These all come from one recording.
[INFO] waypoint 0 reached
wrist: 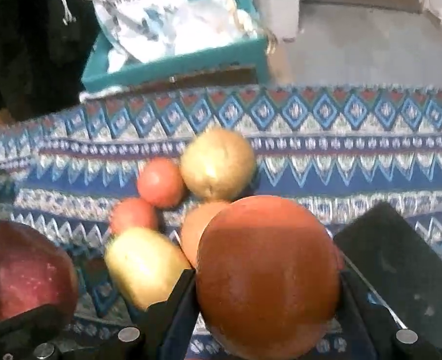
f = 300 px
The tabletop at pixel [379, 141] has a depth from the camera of 299 millimetres.
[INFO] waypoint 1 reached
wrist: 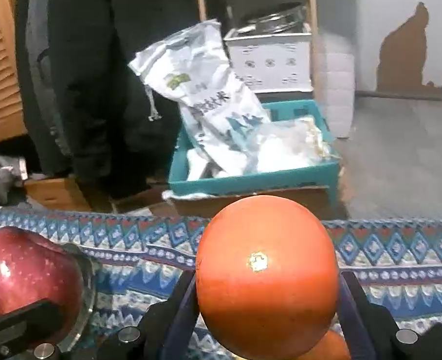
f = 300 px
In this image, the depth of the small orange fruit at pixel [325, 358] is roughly 248 millimetres.
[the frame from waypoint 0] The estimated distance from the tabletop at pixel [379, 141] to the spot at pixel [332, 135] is 54 millimetres.
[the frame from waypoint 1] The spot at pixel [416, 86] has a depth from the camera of 1404 millimetres.
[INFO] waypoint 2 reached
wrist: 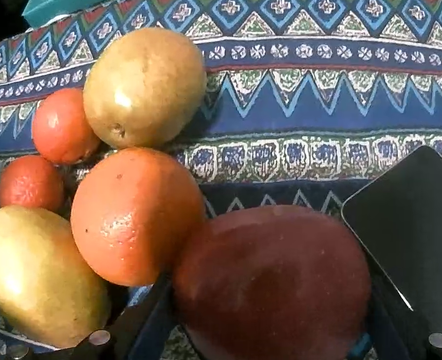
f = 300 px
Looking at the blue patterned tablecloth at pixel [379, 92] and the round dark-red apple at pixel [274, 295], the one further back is the blue patterned tablecloth.
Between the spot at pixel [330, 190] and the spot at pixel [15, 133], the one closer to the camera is the spot at pixel [330, 190].
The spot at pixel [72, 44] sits 223 millimetres from the camera.
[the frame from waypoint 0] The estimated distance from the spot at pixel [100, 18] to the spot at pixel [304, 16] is 1101 millimetres.
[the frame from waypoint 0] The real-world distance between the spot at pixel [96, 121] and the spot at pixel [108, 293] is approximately 225 millimetres.
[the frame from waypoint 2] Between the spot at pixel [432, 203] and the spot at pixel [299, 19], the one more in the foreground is the spot at pixel [432, 203].
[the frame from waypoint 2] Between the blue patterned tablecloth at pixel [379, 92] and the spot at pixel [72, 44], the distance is 247 millimetres.
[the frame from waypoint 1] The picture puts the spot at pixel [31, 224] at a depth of 576 millimetres.
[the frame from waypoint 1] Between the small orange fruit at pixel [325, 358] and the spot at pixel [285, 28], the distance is 814 millimetres.
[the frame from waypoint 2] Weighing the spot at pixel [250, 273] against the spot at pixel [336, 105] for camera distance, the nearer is the spot at pixel [250, 273].
